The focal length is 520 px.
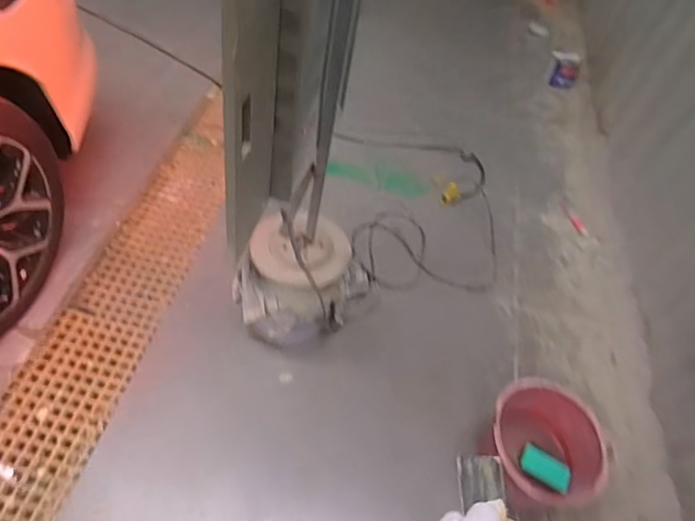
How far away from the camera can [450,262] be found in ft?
6.16

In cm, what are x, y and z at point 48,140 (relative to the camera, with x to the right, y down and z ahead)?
(-85.3, -34.1, 147.1)

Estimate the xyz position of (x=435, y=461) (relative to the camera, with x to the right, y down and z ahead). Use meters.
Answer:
(0.252, 0.577, 1.470)

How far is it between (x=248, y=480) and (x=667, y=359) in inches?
47.65

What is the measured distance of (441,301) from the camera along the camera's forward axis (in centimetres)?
178.6

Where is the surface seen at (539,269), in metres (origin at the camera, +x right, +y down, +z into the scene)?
(0.712, 0.037, 1.950)

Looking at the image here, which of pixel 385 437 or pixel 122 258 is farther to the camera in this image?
pixel 122 258

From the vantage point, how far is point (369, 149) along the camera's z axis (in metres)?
2.20

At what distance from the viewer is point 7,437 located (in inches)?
52.45

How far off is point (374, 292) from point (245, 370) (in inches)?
19.88

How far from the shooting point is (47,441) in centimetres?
134.3

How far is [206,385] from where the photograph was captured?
147.2cm

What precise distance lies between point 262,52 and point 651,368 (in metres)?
1.43

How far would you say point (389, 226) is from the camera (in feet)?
6.30

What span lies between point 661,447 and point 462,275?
0.77 meters

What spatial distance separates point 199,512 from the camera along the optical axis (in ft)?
4.13

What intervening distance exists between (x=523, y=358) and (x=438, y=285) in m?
0.38

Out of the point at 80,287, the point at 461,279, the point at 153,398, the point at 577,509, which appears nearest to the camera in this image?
the point at 577,509

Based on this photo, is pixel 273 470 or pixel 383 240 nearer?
pixel 273 470

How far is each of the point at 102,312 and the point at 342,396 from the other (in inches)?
31.35

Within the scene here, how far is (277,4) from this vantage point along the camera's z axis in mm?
788

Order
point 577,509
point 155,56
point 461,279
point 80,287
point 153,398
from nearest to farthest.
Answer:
point 577,509 → point 153,398 → point 80,287 → point 461,279 → point 155,56
